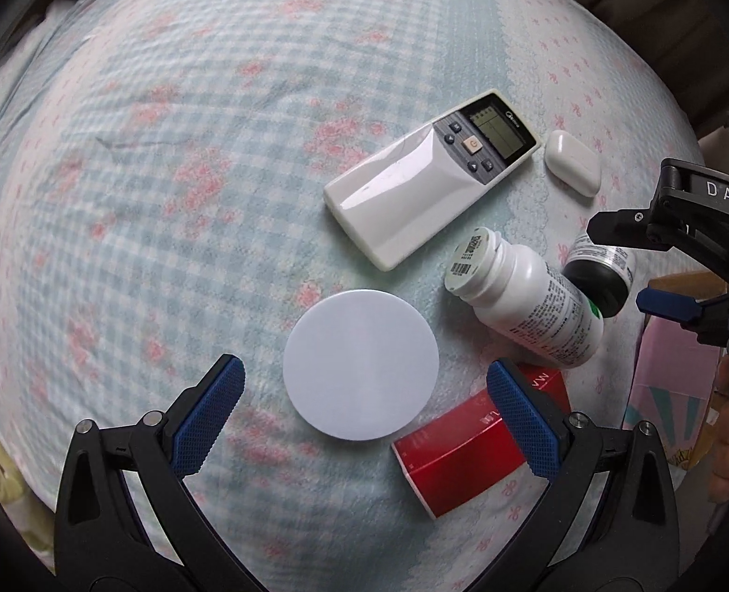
the bedspread at 156,177 or the round white lid at 360,364 nearer to camera
round white lid
the spot at pixel 445,390 or the red box at 479,439 nearer to camera
red box at 479,439
the spot at pixel 381,62 or the spot at pixel 195,477 nearer to camera
spot at pixel 195,477
The spot at pixel 193,477 is how far from the camera, in cm? Just the number.
14.4
distance camera the spot at pixel 210,204
Answer in cm. Just the number.
15.4
How much is the distance from the red box at 479,439 to the spot at pixel 572,148, in cm? Just the number.
22.4
what is distance of the spot at pixel 572,148 to the camera
Answer in cm. Just the number.
16.4
Checking: how far is the spot at pixel 213,503 from my camera right now, in cm? Just the number.
14.3
